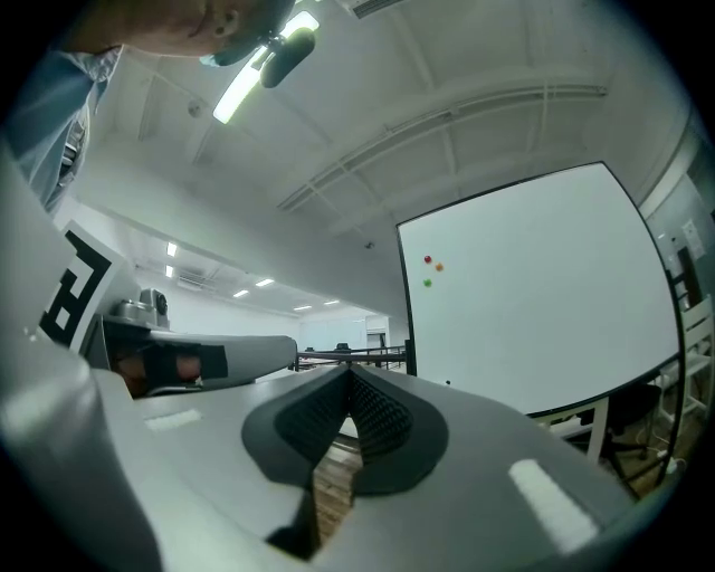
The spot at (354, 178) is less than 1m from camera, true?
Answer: No
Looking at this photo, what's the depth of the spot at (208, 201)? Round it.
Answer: About 1.9m
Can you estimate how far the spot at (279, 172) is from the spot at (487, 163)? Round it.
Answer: About 3.4m
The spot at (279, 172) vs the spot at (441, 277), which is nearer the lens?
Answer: The spot at (441, 277)
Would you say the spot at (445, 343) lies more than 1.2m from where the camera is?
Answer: No
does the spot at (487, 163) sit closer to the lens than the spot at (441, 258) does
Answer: No
